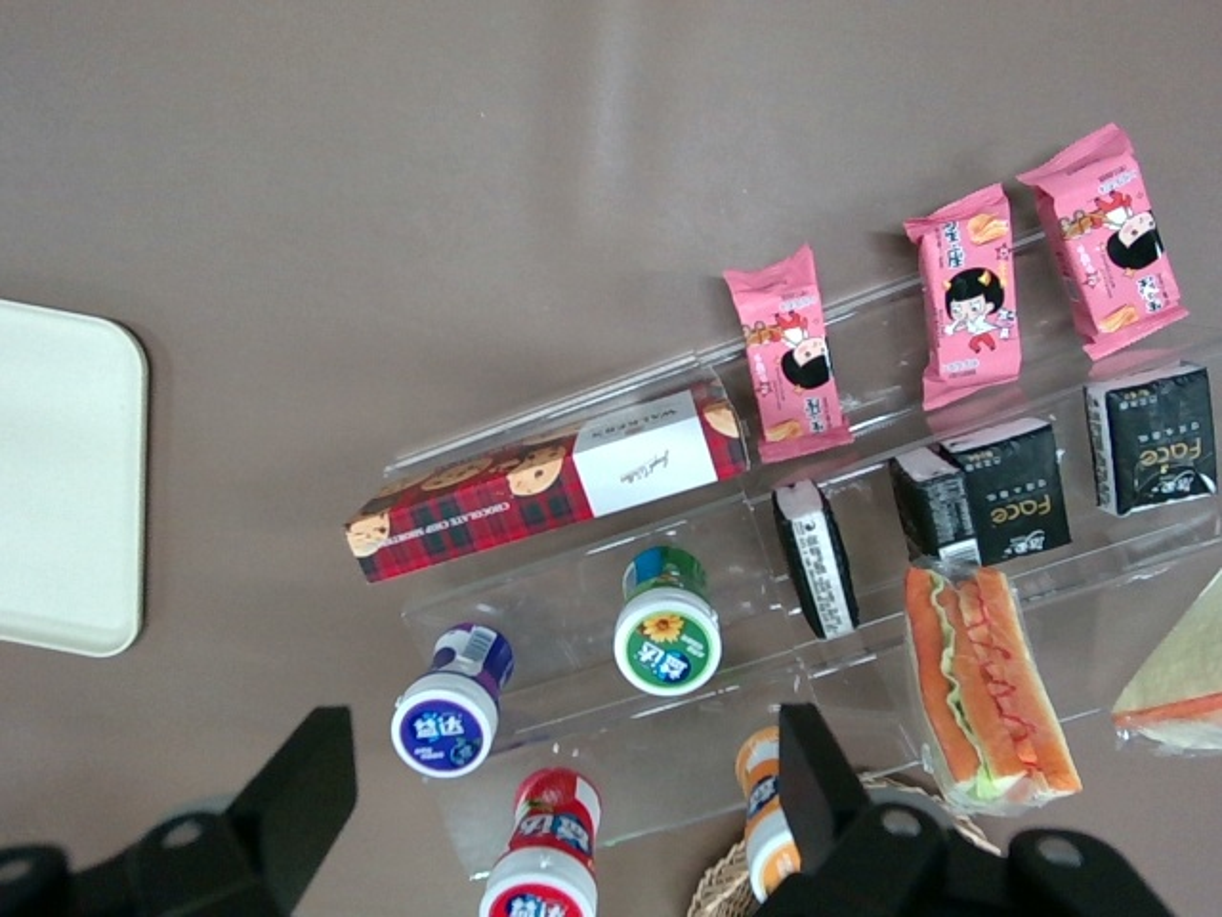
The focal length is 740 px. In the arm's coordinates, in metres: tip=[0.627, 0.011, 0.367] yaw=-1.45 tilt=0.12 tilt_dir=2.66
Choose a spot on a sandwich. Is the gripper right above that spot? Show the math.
Sandwich: at (995, 726)
Where the gripper would land: (634, 450)
Gap right in the picture ≈ 0.154 m
Gap up in the picture ≈ -0.092 m
Picture right, in the arm's axes = (cos(yaw), sin(yaw)) = (cos(-1.45), sin(-1.45)) = (0.121, -0.993)
Picture up, in the arm's axes = (-sin(yaw), cos(yaw)) = (0.993, 0.121)
Move = gap right × picture right + gap up × picture up = 0.154 × (0.121, -0.993) + (-0.092) × (0.993, 0.121) = (-0.073, -0.164) m
New position = tip + move = (0.627, 0.011) + (-0.073, -0.164) = (0.554, -0.153) m
Distance to move = √((-0.073)² + (-0.164)²) = 0.180 m
Lined up (within 0.02 m)? 0.180 ≥ 0.02, so no
